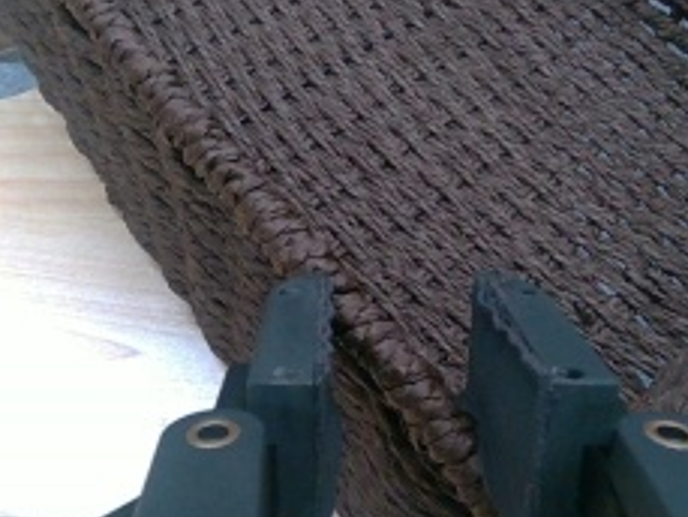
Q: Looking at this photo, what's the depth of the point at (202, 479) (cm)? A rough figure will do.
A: The depth is 6 centimeters.
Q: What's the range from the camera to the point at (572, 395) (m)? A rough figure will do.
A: Somewhere near 0.07 meters.
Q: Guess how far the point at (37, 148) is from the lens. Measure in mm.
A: About 274 millimeters.
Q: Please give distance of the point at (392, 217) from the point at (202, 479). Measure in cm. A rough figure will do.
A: Just about 18 centimeters.
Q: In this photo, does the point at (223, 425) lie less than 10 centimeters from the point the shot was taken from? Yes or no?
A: yes
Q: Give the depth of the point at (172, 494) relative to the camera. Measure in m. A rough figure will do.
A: 0.06 meters or so.
